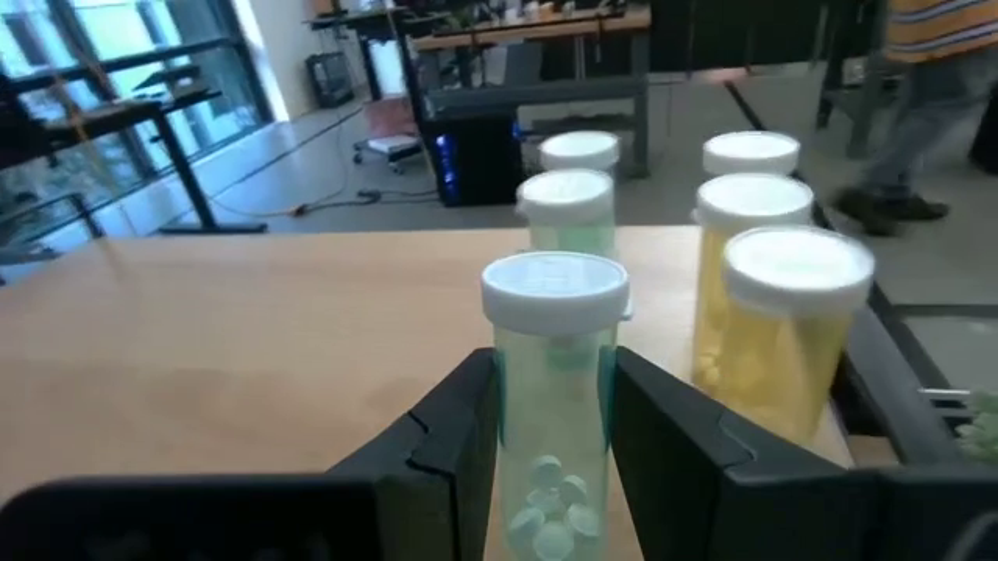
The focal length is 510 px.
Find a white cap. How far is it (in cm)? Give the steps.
Pixel: (555, 293)
Edges: (482, 293), (627, 293)
Size in the image = 627 - 482 = 145 px
Actual size ≈ 2.6 cm
Depth = focal length * actual size / size in the image = 510 * 2.6 / 145 = 9.1 cm
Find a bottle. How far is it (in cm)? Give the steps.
Pixel: (799, 270)
Edges: (731, 305), (842, 348)
Size in the image = sqrt((842 - 731)^2 + (348 - 305)^2) = 119 px
Actual size ≈ 2.3 cm
Depth = focal length * actual size / size in the image = 510 * 2.3 / 119 = 9.9 cm
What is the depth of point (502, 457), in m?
0.105
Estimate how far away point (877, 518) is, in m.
0.037
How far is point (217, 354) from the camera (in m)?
0.202
